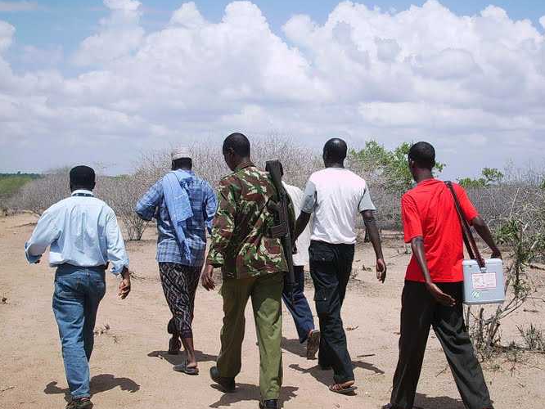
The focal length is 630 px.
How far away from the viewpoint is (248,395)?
4985mm

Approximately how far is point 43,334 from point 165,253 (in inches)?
87.6

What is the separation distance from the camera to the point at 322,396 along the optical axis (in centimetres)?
501

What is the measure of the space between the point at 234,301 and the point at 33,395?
1.78 metres

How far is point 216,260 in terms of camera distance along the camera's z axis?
4484 mm

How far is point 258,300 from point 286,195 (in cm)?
82

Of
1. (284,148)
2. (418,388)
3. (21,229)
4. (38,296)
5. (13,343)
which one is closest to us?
(418,388)

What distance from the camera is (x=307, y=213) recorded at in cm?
538

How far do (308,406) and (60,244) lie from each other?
2232 mm

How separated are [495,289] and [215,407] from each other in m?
2.19

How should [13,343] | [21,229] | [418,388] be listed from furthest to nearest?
[21,229], [13,343], [418,388]

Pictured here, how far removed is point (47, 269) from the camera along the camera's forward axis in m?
11.7

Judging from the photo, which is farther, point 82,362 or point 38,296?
point 38,296

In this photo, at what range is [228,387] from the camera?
500 cm

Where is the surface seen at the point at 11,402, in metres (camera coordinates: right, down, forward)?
(-1.97, 1.50, 4.71)

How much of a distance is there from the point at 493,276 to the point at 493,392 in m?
1.35

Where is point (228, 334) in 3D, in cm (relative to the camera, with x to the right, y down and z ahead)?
(-34, 101, 482)

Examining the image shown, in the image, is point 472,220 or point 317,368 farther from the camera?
point 317,368

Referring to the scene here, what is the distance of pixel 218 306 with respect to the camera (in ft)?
29.7

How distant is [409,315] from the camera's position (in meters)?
4.46

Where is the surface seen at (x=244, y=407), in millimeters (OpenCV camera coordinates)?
(-211, 1517, 4660)

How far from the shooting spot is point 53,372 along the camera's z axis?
5477 millimetres

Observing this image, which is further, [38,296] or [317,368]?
[38,296]
